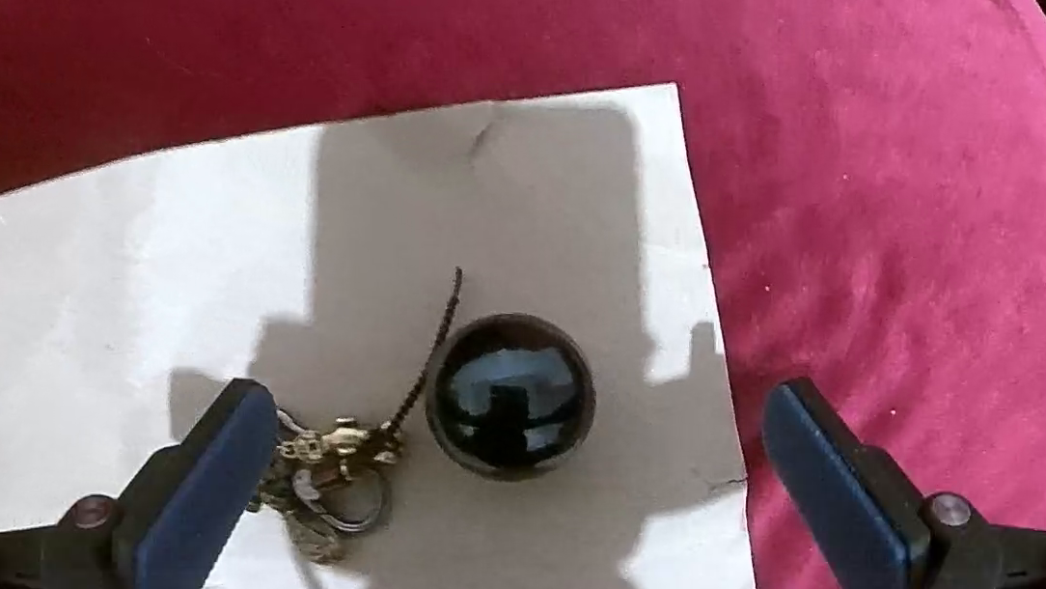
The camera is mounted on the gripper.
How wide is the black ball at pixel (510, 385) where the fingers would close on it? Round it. Best guess: 4cm.
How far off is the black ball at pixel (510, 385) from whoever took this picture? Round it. The black ball at pixel (510, 385) sits about 12cm away.
